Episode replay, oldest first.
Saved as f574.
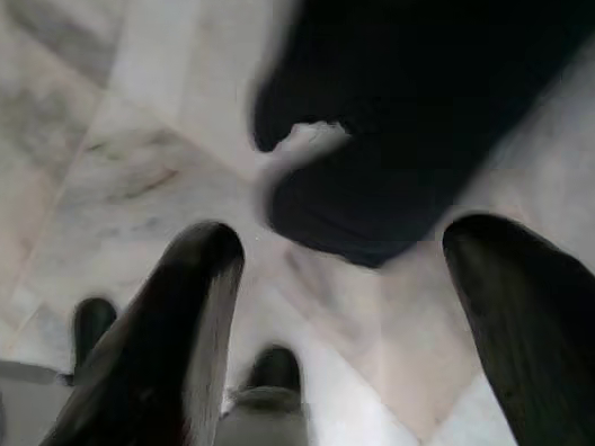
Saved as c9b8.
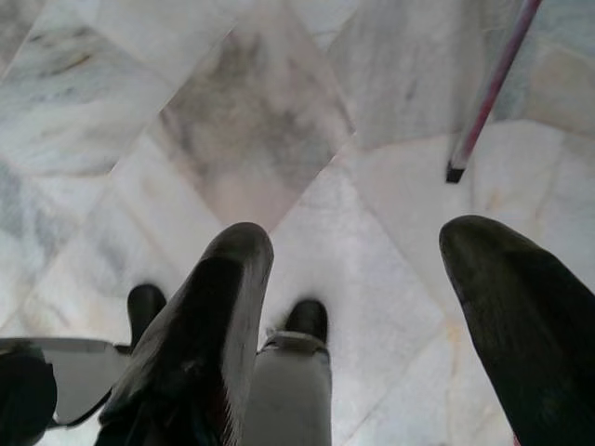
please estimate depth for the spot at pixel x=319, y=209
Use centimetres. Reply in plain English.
Roughly 65.4 cm from the viewpoint.
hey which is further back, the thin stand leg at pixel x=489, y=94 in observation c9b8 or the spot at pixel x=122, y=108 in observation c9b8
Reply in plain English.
I think the spot at pixel x=122, y=108 in observation c9b8.
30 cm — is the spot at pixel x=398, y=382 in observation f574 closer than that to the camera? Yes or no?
No
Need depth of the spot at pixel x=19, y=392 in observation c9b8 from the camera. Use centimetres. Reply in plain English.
About 30.0 cm from the camera.
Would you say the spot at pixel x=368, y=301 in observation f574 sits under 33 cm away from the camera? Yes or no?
No
